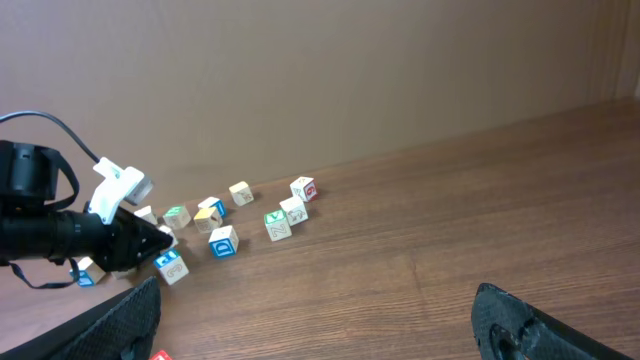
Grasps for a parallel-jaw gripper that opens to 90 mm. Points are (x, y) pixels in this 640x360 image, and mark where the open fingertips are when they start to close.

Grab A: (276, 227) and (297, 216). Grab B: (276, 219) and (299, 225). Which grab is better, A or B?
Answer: B

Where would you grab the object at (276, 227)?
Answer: [[261, 238], [310, 207]]

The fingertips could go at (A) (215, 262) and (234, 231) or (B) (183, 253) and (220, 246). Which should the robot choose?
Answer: A

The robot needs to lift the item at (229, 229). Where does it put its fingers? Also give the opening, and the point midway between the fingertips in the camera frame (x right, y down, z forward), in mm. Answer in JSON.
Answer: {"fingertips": [[207, 250], [245, 243]], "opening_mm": 60, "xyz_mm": [-128, 97, 461]}

